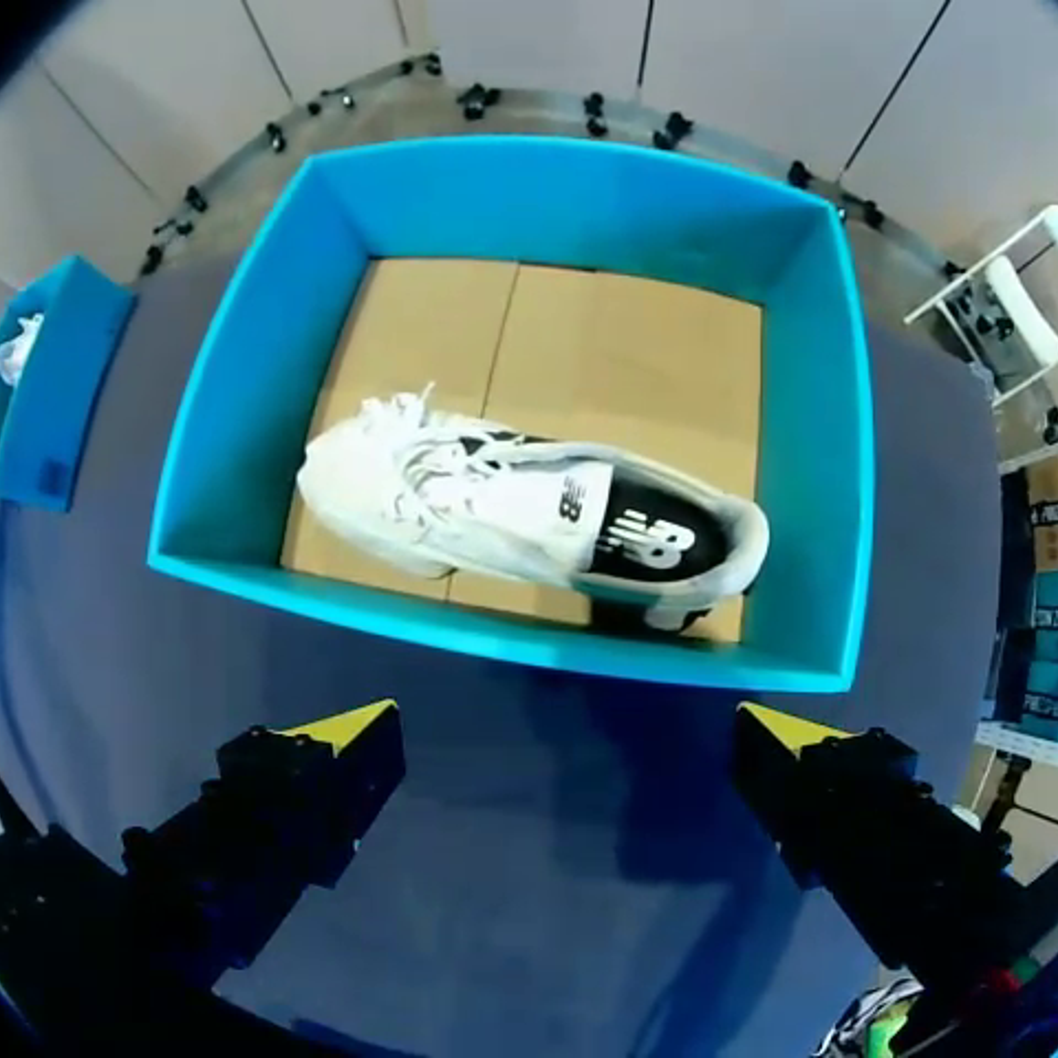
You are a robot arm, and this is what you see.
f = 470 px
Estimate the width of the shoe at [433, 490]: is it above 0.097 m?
No

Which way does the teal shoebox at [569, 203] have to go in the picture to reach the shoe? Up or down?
Down

